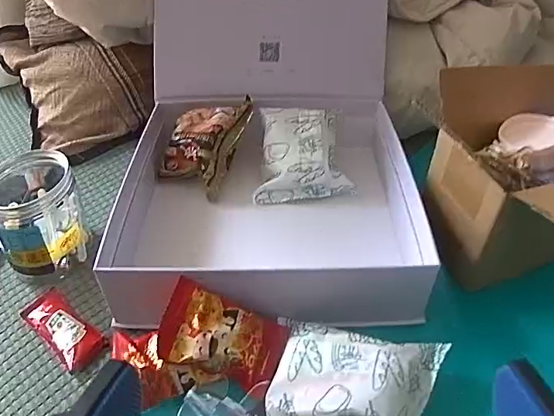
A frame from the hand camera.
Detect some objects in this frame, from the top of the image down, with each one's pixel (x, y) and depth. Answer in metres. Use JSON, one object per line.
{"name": "white snack packet", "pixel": [299, 145], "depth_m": 0.404}
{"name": "red snack packet", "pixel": [200, 330], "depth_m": 0.274}
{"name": "red snack packet", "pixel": [74, 342], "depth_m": 0.296}
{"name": "red snack packet", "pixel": [159, 383], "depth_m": 0.267}

